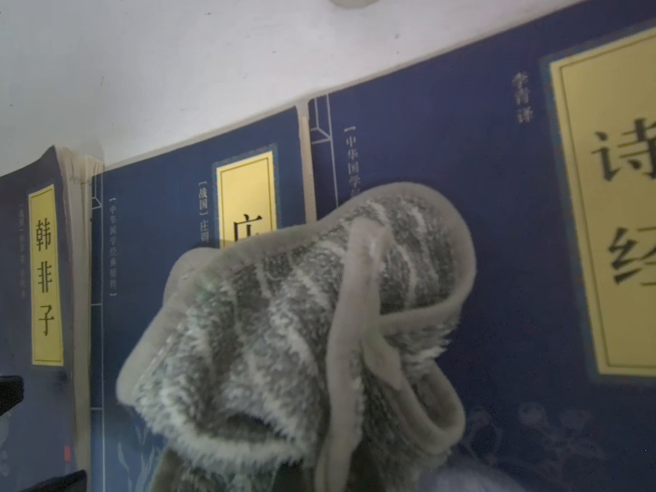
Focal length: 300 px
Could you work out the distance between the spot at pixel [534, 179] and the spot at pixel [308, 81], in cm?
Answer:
Approx. 10.1 cm.
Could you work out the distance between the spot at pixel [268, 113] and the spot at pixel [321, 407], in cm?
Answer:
Approx. 12.3 cm.
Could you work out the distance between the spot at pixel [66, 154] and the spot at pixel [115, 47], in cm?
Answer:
Approx. 6.8 cm.
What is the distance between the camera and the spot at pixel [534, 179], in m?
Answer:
Approx. 0.100 m.
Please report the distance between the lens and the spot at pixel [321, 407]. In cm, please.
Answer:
Approx. 7.2 cm.
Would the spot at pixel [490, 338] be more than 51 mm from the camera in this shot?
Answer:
Yes.
